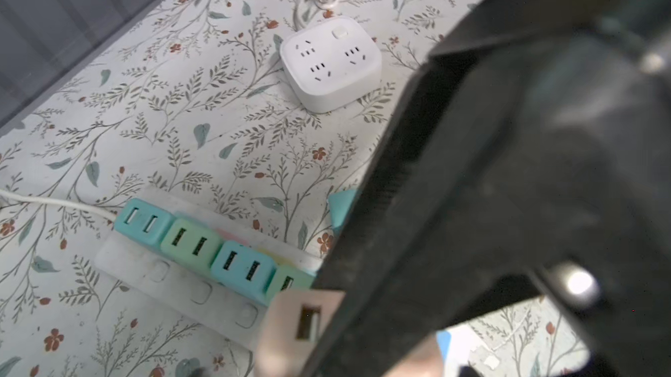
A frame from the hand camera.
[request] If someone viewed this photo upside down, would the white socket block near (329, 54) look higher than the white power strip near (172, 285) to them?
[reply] no
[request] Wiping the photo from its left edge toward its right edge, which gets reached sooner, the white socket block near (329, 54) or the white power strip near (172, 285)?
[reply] the white power strip
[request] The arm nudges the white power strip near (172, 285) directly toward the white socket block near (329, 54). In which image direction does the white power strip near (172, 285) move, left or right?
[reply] right
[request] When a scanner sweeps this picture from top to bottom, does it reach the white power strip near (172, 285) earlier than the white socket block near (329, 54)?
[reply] no
